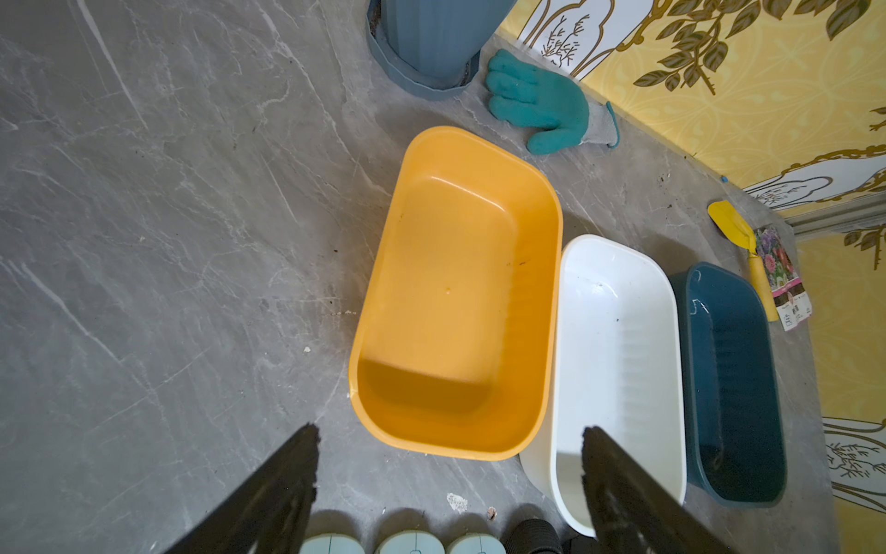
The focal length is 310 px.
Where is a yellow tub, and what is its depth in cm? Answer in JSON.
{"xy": [453, 341], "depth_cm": 30.0}
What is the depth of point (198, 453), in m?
0.21
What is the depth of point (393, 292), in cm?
28.7
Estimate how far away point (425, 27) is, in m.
0.29
